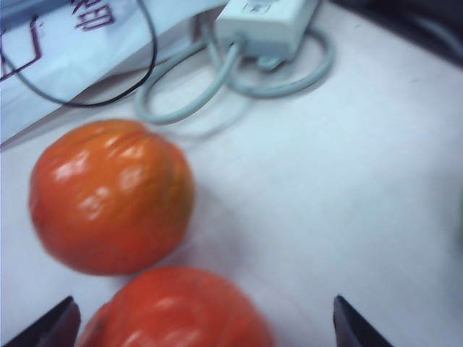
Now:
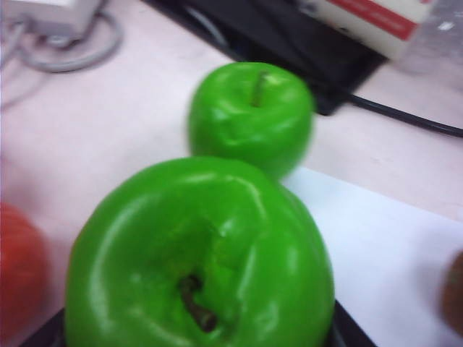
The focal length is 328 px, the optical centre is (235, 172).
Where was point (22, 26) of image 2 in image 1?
[236, 47]
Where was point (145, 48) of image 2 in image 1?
[364, 69]
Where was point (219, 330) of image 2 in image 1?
out of view
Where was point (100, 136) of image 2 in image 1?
[315, 178]
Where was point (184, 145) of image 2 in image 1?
[434, 203]
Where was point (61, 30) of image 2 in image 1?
[274, 49]
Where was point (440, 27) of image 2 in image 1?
out of view
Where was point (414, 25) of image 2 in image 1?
out of view
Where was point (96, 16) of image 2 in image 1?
[305, 33]
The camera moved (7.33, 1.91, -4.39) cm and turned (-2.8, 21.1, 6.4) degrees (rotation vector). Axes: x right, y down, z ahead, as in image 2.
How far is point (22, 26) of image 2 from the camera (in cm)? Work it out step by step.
Same point in image 1: (236, 47)
Lens distortion: small
Without the rotation = (236, 47) rotated by (2.8, -21.1, -6.4) degrees = (91, 25)
Disparity in x = 91 - 22 = 69 px
Pixels from centre = 91 - 235 = -144 px
Depth = (focal length * move right - pixels from centre * move ahead) / disparity = (328 * 7.33 - (-144) * (-4.39)) / 69 = (2404.24 - 632.16) / 69 = 1772.08 / 69 = 25.7 cm
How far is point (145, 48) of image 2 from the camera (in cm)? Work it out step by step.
Same point in image 1: (364, 69)
Lens distortion: small
Without the rotation = (364, 69) rotated by (2.8, -21.1, -6.4) degrees = (226, 52)
Disparity in x = 226 - 145 = 81 px
Pixels from centre = 226 - 235 = -9 px
Depth = (focal length * move right - pixels from centre * move ahead) / disparity = (328 * 7.33 - (-9) * (-4.39)) / 81 = (2404.24 - 39.51) / 81 = 2364.73 / 81 = 29.2 cm
